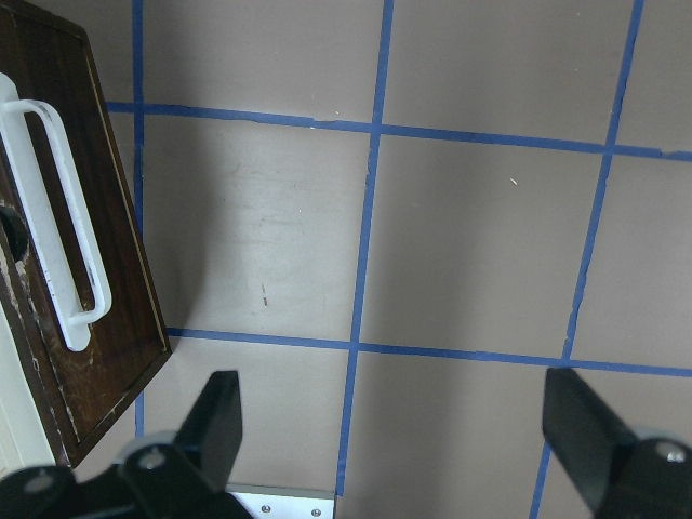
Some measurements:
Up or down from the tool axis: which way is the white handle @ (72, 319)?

Shift down.

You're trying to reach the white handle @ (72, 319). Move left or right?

It's left for the white handle.

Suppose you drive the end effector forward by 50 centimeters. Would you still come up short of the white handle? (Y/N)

N

